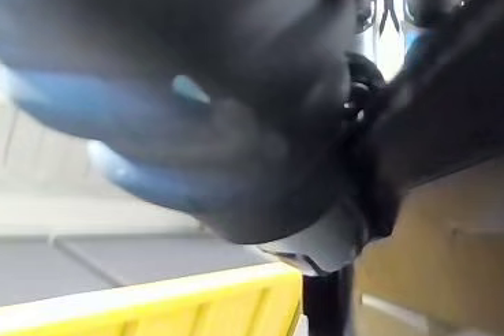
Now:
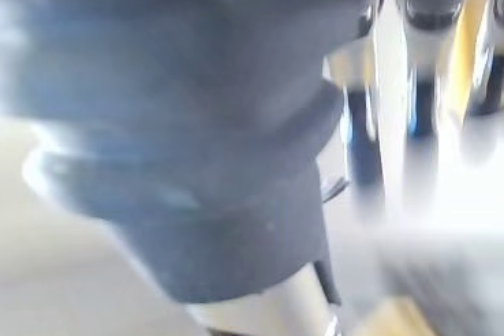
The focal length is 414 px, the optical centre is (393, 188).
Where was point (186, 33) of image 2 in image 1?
moved
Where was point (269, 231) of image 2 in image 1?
moved
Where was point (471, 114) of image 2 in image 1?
moved
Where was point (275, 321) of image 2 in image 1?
moved
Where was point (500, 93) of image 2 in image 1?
moved
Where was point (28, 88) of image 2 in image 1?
moved
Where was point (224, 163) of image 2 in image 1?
moved
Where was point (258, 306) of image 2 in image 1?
moved
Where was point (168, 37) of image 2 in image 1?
moved
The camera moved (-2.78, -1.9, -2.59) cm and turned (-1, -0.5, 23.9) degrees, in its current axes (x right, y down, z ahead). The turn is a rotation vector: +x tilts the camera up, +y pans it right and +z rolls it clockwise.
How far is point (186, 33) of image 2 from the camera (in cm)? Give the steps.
Same point in image 1: it moved, so can't triangulate
Depth ≈ 4.8 cm
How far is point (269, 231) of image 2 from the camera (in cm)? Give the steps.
Same point in image 1: it moved, so can't triangulate
Depth ≈ 8.7 cm
